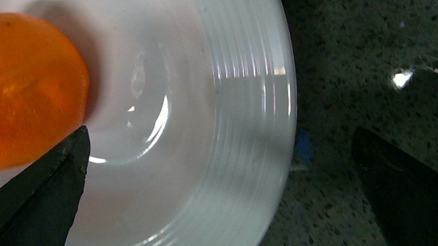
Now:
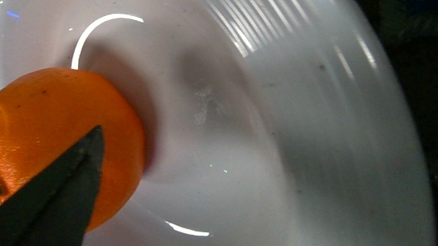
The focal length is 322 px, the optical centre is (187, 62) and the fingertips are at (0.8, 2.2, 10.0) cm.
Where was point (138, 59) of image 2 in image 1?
[93, 17]
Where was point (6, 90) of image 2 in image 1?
out of view
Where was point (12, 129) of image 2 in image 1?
out of view
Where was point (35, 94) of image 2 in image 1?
out of view
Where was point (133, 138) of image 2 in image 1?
[80, 78]
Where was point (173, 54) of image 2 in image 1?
[127, 10]
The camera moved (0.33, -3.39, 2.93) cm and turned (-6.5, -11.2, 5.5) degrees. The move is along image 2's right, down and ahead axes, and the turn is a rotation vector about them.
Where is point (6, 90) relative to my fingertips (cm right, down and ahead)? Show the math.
In image 1: out of view, so can't triangulate
Depth ~ 13.1 cm
Right of the camera = (x - centre x) * depth / focal length = (6 - 187) * 13.1 / 322 = -7.4 cm
Down from the camera = (y - centre y) * depth / focal length = (90 - 62) * 13.1 / 322 = 1.1 cm
From the fingertips = (right, down, depth) - fingertips = (-7.4, 1.1, 13.1) - (0.8, 2.2, 10.0) = (-8.2, -1.1, 3.1) cm
Between the fingers? no
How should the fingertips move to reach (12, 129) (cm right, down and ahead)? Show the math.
In image 1: out of view, so can't triangulate
Depth ~ 11.8 cm
Right of the camera = (x - centre x) * depth / focal length = (12 - 187) * 11.8 / 322 = -6.4 cm
Down from the camera = (y - centre y) * depth / focal length = (129 - 62) * 11.8 / 322 = 2.5 cm
From the fingertips = (right, down, depth) - fingertips = (-6.4, 2.5, 11.8) - (0.8, 2.2, 10.0) = (-7.2, 0.3, 1.8) cm
Between the fingers? no
